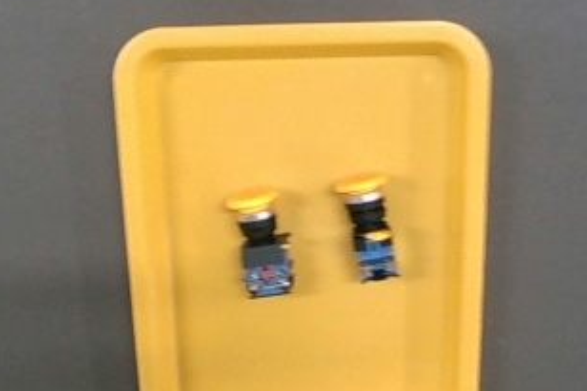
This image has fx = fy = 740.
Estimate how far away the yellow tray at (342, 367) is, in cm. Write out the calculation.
Physical span ≈ 26.6 cm
Edges: (126, 239), (485, 239)
Span in the image = 485 − 126 = 359 px
Distance = focal length × physical span / span in the image = 740 × 26.6 / 359 = 54.8 cm
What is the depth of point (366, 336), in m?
0.59
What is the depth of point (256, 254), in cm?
54.9
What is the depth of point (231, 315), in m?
0.60
